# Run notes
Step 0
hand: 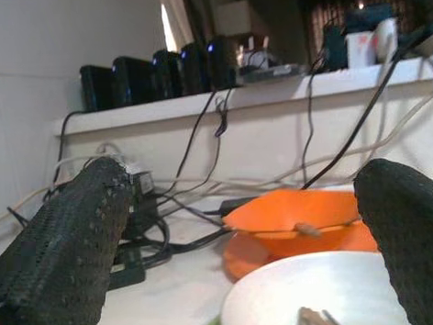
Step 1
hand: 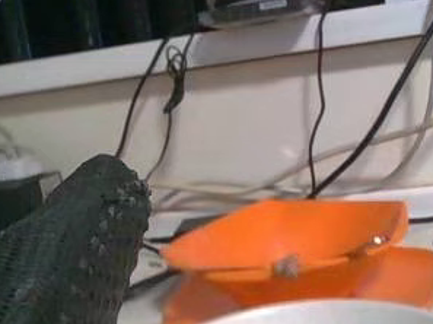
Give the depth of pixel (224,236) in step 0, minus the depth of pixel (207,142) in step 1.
-4.3 in

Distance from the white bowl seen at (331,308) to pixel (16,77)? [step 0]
about 26.9 in

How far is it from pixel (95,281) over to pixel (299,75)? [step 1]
about 23.0 in

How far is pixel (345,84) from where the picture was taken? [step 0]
about 23.8 in

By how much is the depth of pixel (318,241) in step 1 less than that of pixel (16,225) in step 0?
5.7 in

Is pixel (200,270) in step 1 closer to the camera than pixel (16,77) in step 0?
yes

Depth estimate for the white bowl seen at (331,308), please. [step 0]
about 11.9 in

